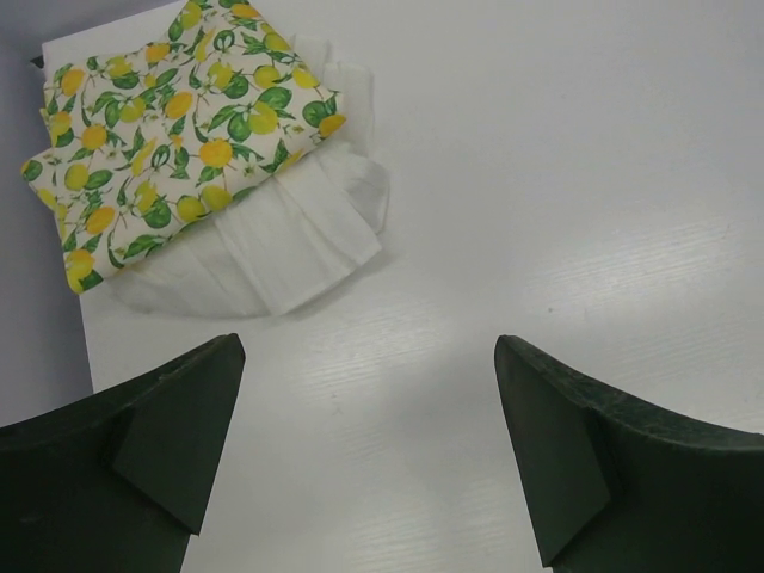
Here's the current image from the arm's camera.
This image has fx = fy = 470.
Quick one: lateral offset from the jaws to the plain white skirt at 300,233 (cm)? It comes to 5.8 centimetres left.
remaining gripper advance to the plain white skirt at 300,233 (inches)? About 6.9 inches along the axis.
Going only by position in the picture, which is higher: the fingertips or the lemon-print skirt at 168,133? In the picture, the lemon-print skirt at 168,133 appears higher than the fingertips.
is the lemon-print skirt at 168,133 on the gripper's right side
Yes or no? No
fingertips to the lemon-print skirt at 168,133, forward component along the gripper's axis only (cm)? That'd be 22.5 centimetres.
